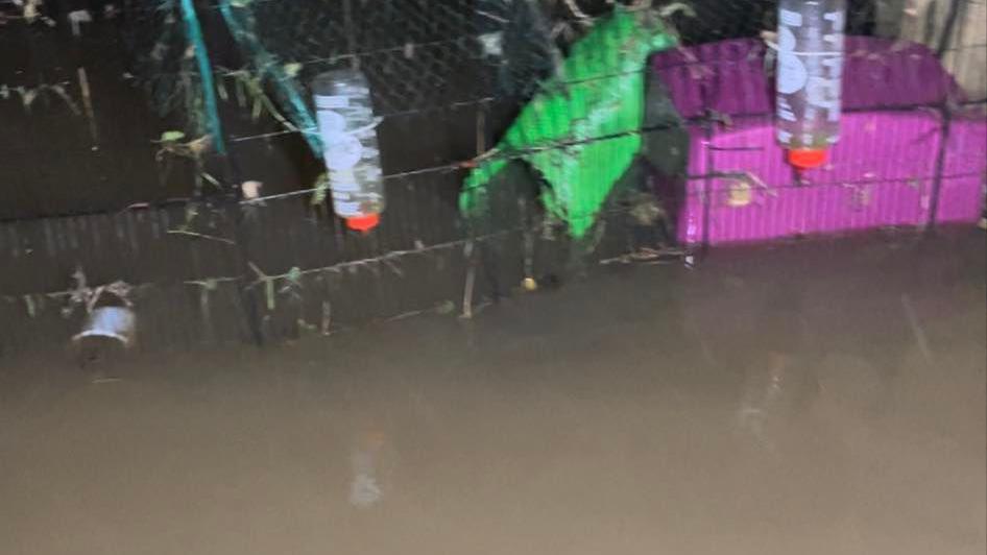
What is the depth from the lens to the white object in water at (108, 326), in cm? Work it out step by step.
Opposite edges: (72, 337), (133, 342)
True size across the view ≈ 8.0 cm
Apparent size = √((133 - 72)² + (342 - 337)²) = 61 px
Focal length ≈ 1090 px
Depth = focal length × true size / apparent size = 1090 × 8.0 / 61 = 143.0 cm
